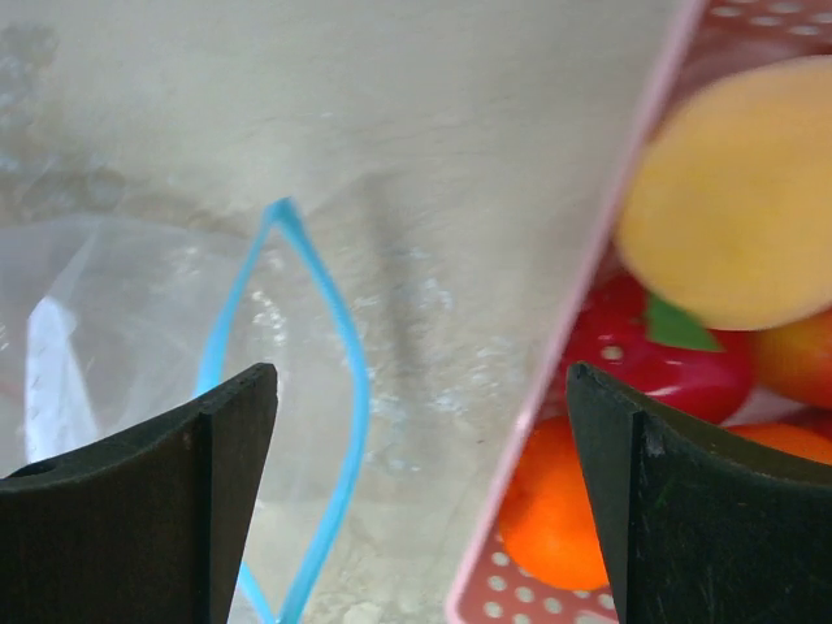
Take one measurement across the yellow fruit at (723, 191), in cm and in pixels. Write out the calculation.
Real size: about 7.3 cm
Endpoints: (723, 79), (723, 328)
Size in pixels = 328 - 79 = 249 px
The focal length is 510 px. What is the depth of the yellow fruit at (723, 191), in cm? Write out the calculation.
Distance from the camera = focal length * real size / size in pixels = 510 * 7.3 / 249 = 15.0 cm
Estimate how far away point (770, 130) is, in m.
0.132
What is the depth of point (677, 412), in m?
0.104
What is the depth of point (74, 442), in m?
0.373
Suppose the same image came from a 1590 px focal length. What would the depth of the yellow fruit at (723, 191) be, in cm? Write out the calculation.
Distance from the camera = focal length * real size / size in pixels = 1590 * 7.3 / 249 = 46.6 cm
